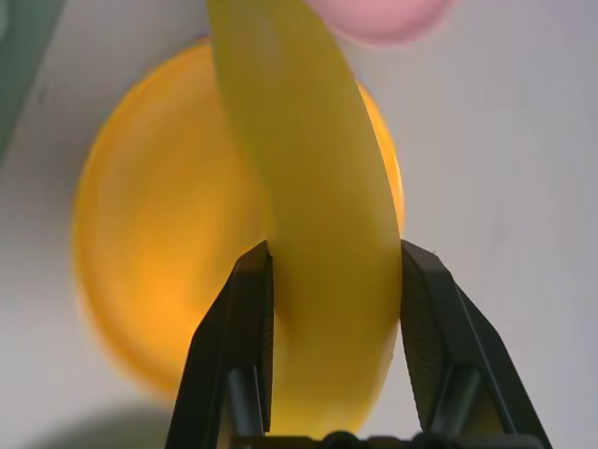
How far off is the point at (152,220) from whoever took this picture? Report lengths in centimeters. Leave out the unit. 20.2
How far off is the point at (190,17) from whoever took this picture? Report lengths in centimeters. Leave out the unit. 19.8
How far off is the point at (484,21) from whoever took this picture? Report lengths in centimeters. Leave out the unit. 30.1
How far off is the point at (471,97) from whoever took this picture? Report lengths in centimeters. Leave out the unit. 30.7
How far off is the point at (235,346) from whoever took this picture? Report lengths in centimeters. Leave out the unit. 8.4
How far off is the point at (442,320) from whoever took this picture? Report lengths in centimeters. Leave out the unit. 9.1
